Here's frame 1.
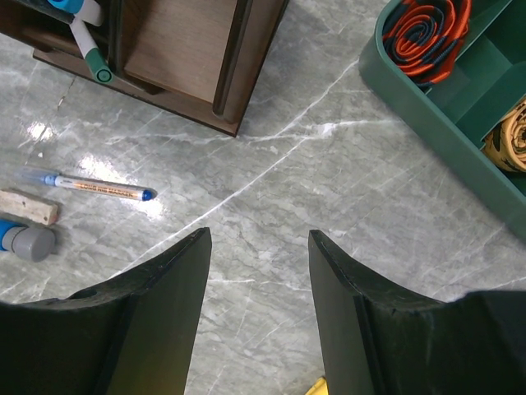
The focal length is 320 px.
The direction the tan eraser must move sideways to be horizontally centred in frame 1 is right.
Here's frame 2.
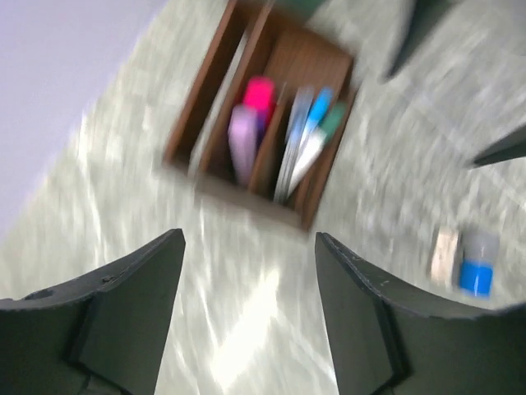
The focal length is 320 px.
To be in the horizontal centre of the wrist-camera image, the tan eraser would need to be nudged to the left.
